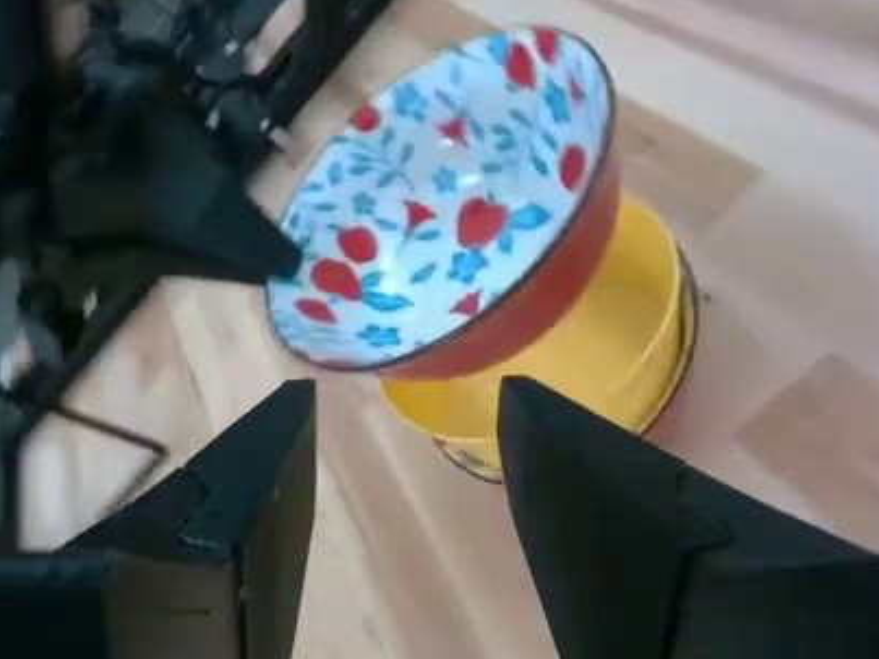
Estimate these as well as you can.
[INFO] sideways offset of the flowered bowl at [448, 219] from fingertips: 0.9 in to the right
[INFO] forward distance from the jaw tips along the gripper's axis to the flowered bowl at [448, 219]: 5.6 in
